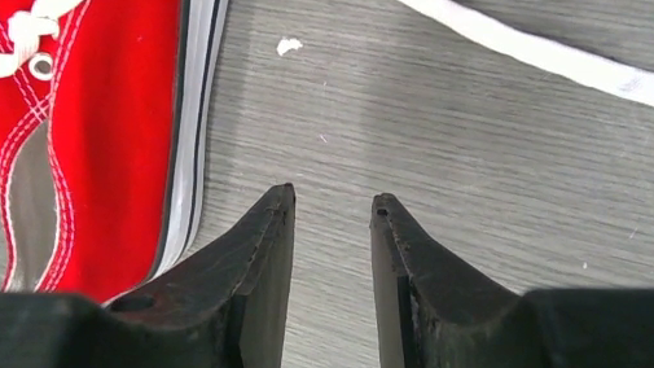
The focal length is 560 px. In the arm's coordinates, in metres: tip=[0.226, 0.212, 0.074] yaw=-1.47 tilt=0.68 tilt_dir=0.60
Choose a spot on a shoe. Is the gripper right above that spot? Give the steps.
Shoe: pixel (99, 1)
Spot straight below the gripper: (394, 137)
Error right in the image ≈ -0.080 m
Error up in the image ≈ 0.049 m
Image right, in the arm's axes = (cos(yaw), sin(yaw)) = (cos(-1.47), sin(-1.47)) = (0.101, -0.995)
Image up, in the arm's axes = (-sin(yaw), cos(yaw)) = (0.995, 0.101)
Move = error right × image right + error up × image up = -0.080 × (0.101, -0.995) + 0.049 × (0.995, 0.101) = (0.041, 0.085) m
New position = tip + move = (0.226, 0.212) + (0.041, 0.085) = (0.267, 0.297) m
Distance to move = √(0.041² + 0.085²) = 0.094 m
Lined up (within 0.02 m)? 0.094 ≥ 0.02, so no
